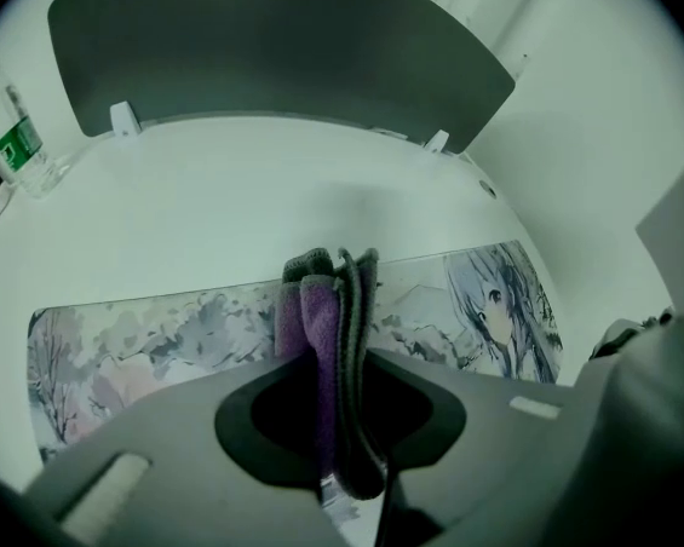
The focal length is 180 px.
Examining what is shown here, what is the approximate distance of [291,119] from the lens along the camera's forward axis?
23.7 cm

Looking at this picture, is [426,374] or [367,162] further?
[367,162]

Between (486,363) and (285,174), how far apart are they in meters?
0.306

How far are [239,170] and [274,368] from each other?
0.647ft

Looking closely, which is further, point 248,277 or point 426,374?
point 248,277

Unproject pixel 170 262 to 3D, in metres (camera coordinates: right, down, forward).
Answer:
(-0.133, -0.007, 0.109)

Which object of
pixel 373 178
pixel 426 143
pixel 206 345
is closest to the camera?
pixel 206 345

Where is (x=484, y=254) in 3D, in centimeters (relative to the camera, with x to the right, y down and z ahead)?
(22.2, -2.7, 24.5)

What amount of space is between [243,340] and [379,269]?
125 mm

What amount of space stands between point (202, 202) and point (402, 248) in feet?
0.669

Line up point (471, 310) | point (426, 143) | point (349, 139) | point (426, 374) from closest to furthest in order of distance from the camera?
point (426, 374)
point (471, 310)
point (349, 139)
point (426, 143)

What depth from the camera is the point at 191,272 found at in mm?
112

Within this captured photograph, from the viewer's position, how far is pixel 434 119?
0.281 meters

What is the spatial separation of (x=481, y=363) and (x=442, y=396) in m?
0.169

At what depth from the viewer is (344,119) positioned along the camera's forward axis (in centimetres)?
25.9

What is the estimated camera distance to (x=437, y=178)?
0.298 m

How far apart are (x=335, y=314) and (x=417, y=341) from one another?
0.095 meters

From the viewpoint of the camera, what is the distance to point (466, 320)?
6.98 inches

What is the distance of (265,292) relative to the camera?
126 mm

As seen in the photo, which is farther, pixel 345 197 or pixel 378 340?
pixel 345 197

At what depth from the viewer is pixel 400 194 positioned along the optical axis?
23.1 centimetres

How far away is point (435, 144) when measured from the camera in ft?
1.094

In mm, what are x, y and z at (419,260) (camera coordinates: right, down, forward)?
(83, -13, 188)
